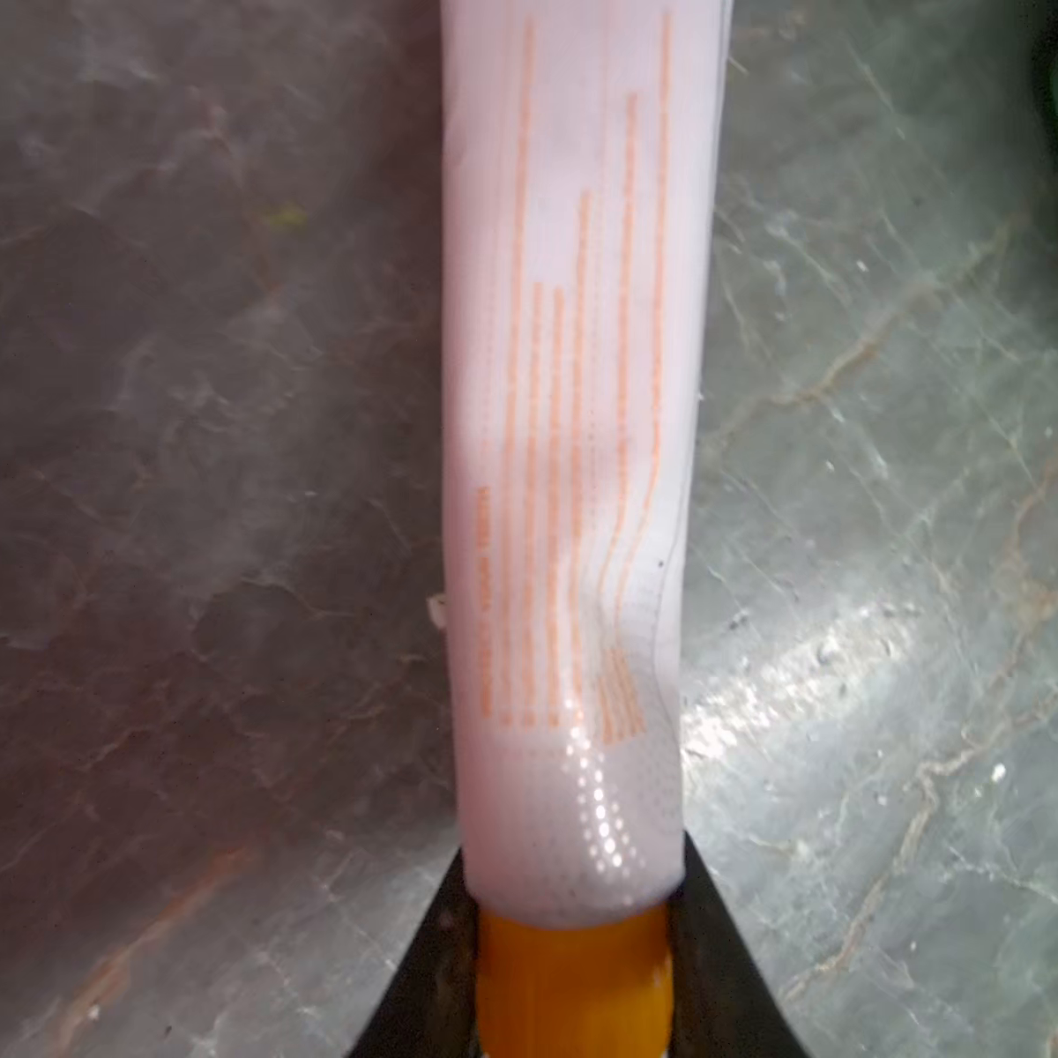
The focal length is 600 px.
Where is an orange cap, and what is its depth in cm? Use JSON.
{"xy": [571, 989], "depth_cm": 6.5}
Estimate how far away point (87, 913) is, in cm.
12.4
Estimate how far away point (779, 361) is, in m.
0.134
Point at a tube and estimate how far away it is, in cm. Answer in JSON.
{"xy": [583, 85], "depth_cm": 8.4}
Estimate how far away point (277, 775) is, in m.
0.127
